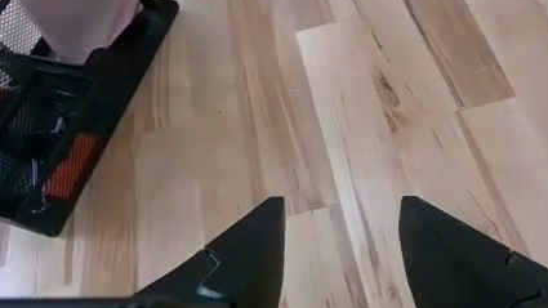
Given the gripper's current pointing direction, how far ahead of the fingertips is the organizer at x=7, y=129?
18 cm from the fingertips.
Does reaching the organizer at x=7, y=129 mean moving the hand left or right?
That's left.
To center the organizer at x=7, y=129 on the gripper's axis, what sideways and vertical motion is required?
You'd move 22 cm left and 3 cm down.
